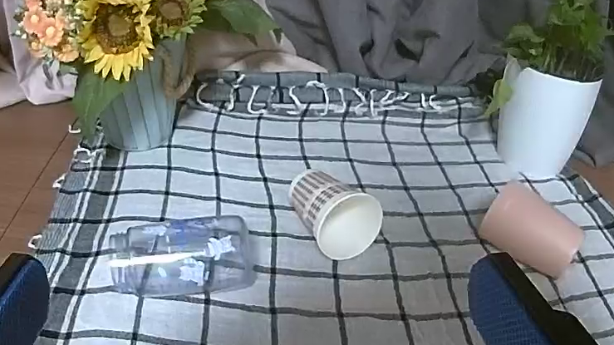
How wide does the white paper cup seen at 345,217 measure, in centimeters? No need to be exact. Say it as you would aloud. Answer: six centimetres
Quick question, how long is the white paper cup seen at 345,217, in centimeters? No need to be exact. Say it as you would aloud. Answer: ten centimetres
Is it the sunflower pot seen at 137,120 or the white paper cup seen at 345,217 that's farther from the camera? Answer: the sunflower pot
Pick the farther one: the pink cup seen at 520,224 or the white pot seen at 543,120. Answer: the white pot
